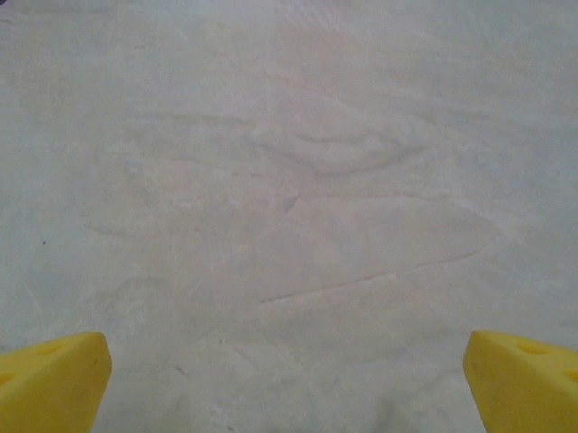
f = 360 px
Q: Could you estimate how far the spot at pixel x=332, y=69 is from the camera?
a: 32 inches
b: 10 inches
c: 18 inches
d: 60 inches
A: b
Q: How far is the spot at pixel x=263, y=393 from me, looking through this camera?
a: 5 inches
b: 3 inches
c: 9 inches
A: a
Q: Do you think the spot at pixel x=493, y=81 or the spot at pixel x=81, y=188 is closer to the camera?
a: the spot at pixel x=81, y=188
b: the spot at pixel x=493, y=81
A: a
Q: Could you check which is nearer to the camera, the spot at pixel x=432, y=97 or the spot at pixel x=509, y=177?
a: the spot at pixel x=509, y=177
b: the spot at pixel x=432, y=97
A: a
